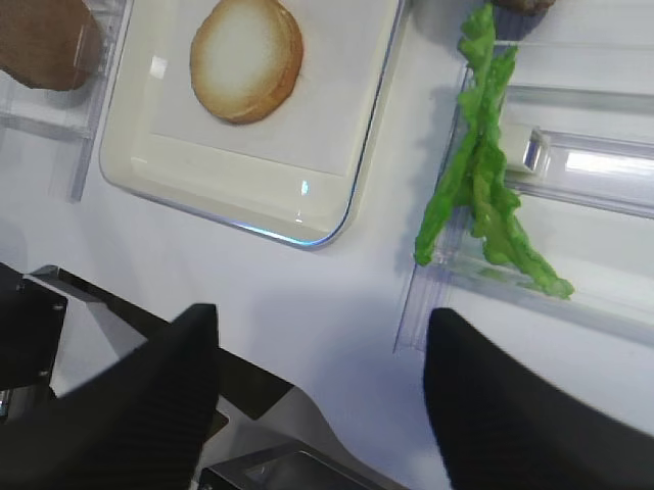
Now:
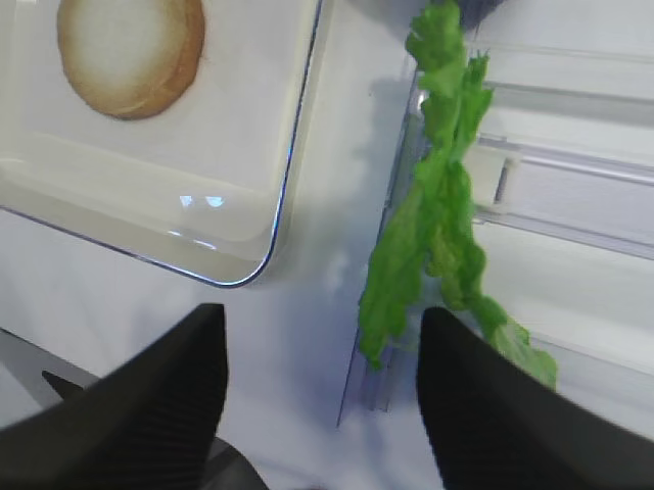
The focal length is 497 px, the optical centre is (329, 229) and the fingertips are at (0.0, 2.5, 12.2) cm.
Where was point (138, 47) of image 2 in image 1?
[252, 67]
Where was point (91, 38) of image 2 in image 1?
[216, 61]
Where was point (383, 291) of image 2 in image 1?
[435, 218]
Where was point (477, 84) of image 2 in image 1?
[507, 59]
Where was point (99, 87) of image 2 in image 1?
[219, 97]
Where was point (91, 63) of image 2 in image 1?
[214, 80]
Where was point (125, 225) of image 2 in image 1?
[227, 204]
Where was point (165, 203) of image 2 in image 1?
[262, 188]
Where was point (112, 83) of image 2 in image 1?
[229, 94]
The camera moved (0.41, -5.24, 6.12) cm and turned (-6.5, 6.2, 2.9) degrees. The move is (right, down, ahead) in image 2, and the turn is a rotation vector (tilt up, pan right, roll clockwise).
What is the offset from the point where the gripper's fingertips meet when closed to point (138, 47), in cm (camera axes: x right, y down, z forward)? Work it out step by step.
Same point in image 1: (252, 67)
Lens distortion: small
Without the rotation = (252, 67) rotated by (6.5, -6.2, -2.9) degrees = (181, 3)
Parallax in y = 3 - 47 = -44 px
Pixels from centre = 3 - 229 = -226 px
Depth = (focal length · move down - pixels from centre · move ahead) / parallax = (497 · (-5.24) - (-226) · 6.12) / (-44) = (-2604.28 - (-1383.12)) / (-44) = -1221.16 / (-44) = 27.8 cm
Right of the camera ≈ -10.5 cm
Down from the camera ≈ -10.1 cm
From the fingertips = (right, down, depth) - fingertips = (-10.5, -10.1, 27.8) - (0.0, 2.5, 12.2) = (-10.5, -12.6, 15.6) cm
Between the fingers? no
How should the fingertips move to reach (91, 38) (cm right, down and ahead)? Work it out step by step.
Same point in image 1: (216, 61)
Lens distortion: small
Without the rotation = (216, 61) rotated by (6.5, -6.2, -2.9) degrees = (140, -4)
Parallax in x = 140 - 91 = 49 px
Pixels from centre = 140 - 329 = -189 px
Depth = (focal length · move right - pixels from centre · move ahead) / parallax = (497 · 0.41 - (-189) · 6.12) / 49 = (203.77 - (-1156.68)) / 49 = 1360.45 / 49 = 27.8 cm
Right of the camera = (x - centre x) · depth / focal length = (91 - 329) · 27.8 / 497 = -13.3 cm
Down from the camera = (y - centre y) · depth / focal length = (38 - 229) · 27.8 / 497 = -10.7 cm
From the fingertips = (right, down, depth) - fingertips = (-13.3, -10.7, 27.8) - (0.0, 2.5, 12.2) = (-13.3, -13.2, 15.6) cm
Between the fingers? no
